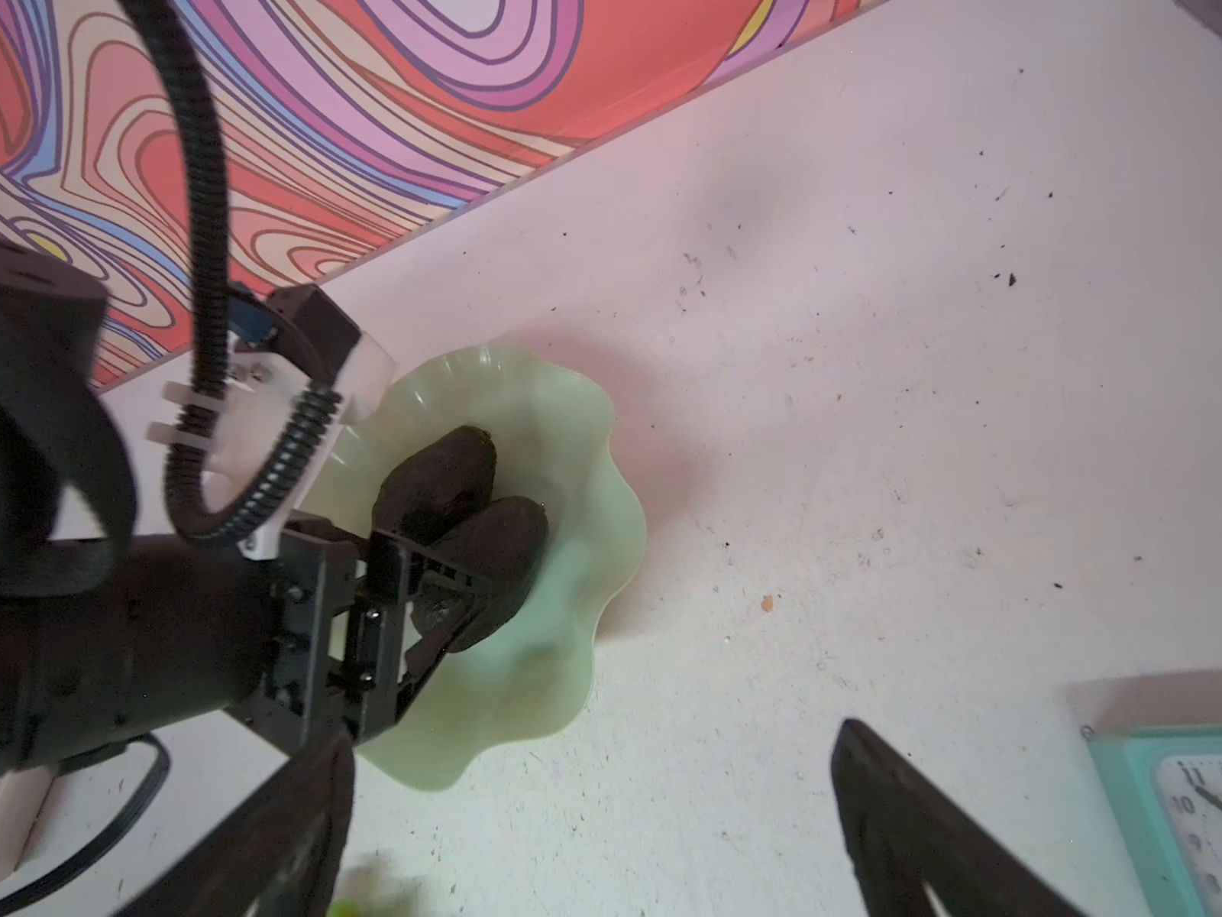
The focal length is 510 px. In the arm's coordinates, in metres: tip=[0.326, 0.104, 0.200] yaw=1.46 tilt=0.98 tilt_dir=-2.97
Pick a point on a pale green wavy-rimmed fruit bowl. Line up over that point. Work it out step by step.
Pale green wavy-rimmed fruit bowl: pixel (504, 692)
Where the gripper would land: (730, 732)
Error right in the picture ≈ -0.116 m
Error up in the picture ≈ 0.019 m
Picture right, in the arm's axes = (cos(yaw), sin(yaw)) = (cos(1.46), sin(1.46)) = (0.111, 0.994)
Picture up, in the arm's axes = (-sin(yaw), cos(yaw)) = (-0.994, 0.111)
Move = error right × picture right + error up × picture up = -0.116 × (0.111, 0.994) + 0.019 × (-0.994, 0.111) = (-0.032, -0.113) m
Target = tip + move = (0.326, 0.104) + (-0.032, -0.113) = (0.294, -0.009) m
Length of the move = √((-0.032)² + (-0.113)²) = 0.117 m
Lined up before moving (within 0.02 m)? 0.117 ≥ 0.02, so no
